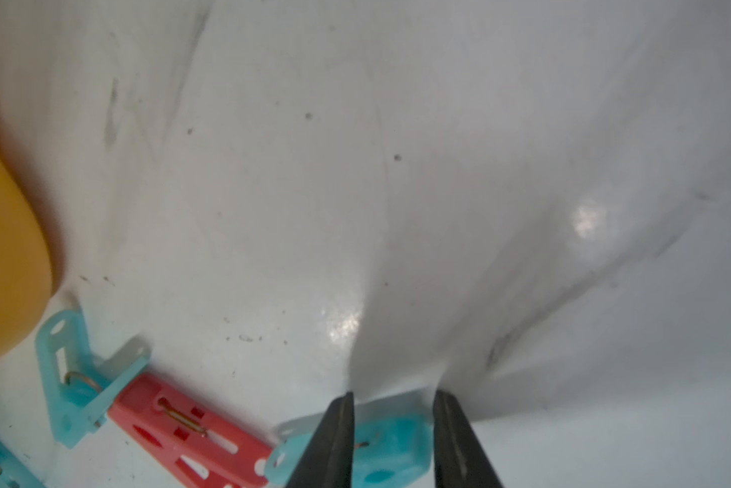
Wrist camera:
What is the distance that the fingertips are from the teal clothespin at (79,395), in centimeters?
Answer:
11.1 centimeters
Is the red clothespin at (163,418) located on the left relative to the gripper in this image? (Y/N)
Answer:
Y
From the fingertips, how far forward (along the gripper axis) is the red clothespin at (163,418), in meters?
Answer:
0.009 meters
